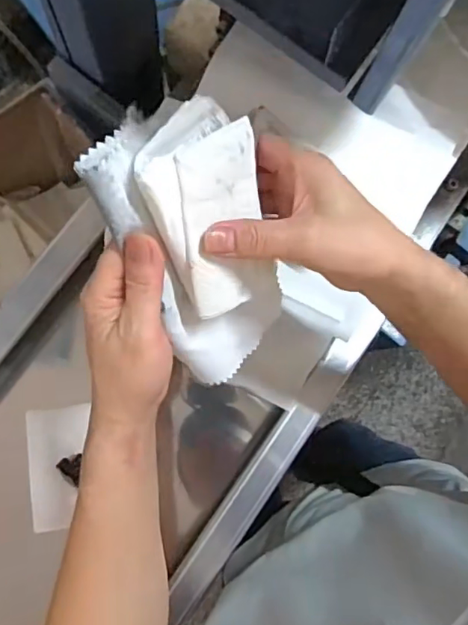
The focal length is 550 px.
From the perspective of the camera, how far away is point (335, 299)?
1.597 ft

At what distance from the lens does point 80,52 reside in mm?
694

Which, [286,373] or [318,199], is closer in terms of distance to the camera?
[318,199]

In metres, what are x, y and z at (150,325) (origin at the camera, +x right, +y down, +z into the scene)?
(-0.049, 0.008, 0.325)

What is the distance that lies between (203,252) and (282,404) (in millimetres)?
242

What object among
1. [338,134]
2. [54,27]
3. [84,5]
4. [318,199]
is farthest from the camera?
[54,27]

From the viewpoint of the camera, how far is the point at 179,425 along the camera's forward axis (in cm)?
113.9

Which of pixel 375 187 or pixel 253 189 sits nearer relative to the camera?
pixel 253 189

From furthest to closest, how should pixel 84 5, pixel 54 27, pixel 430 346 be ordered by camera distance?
1. pixel 54 27
2. pixel 84 5
3. pixel 430 346

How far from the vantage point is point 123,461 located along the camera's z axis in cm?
35.7

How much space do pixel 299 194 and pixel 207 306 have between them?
3.61 inches

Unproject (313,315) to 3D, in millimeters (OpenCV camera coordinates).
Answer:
(71, 3, 486)

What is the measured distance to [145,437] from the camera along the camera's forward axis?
36.6cm

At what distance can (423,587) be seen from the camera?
34.7 centimetres

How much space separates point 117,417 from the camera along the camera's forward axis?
1.124 ft

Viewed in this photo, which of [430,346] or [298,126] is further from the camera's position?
[298,126]

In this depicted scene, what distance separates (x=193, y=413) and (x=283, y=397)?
2.072 ft

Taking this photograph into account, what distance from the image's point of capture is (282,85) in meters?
0.491

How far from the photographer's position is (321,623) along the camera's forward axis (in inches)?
14.63

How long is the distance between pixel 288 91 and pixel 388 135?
3.87 inches

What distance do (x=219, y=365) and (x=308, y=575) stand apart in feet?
0.611

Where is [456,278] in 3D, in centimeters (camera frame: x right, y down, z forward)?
(14.0, -2.1, 34.0)

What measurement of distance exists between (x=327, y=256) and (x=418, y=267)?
0.062 m
